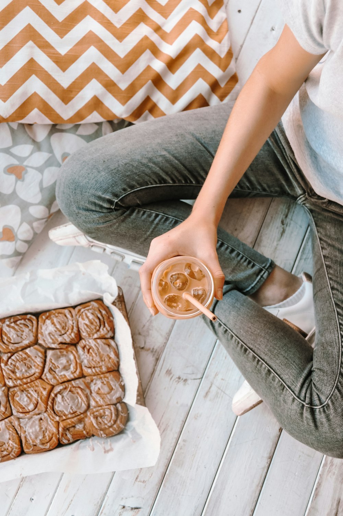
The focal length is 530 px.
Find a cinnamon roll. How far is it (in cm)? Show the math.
Location: (37, 433)
Endpoints: (15, 425), (58, 440)
Span in pixels = sqrt((58 - 15)**2 + (440 - 425)**2) = 46 px
Physical span ~ 7.8 cm
Distance from the camera = focal length * physical span / span in pixels = 530 * 7.8 / 46 = 89.9 cm
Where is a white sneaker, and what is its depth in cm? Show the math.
Location: (296, 322)
Endpoints: (236, 415), (311, 277)
Span in pixels = sqrt((311 - 236)**2 + (415 - 277)**2) = 157 px
Physical span ~ 28.3 cm
Distance from the camera = focal length * physical span / span in pixels = 530 * 28.3 / 157 = 95.5 cm
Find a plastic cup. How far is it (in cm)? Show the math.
Location: (181, 283)
Endpoints: (156, 306), (207, 267)
Span in pixels = sqrt((207 - 156)**2 + (306 - 267)**2) = 64 px
Physical span ~ 8.4 cm
Distance from the camera = focal length * physical span / span in pixels = 530 * 8.4 / 64 = 69.6 cm
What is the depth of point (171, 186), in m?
0.874
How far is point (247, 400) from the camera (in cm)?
94.7
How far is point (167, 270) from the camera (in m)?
0.693
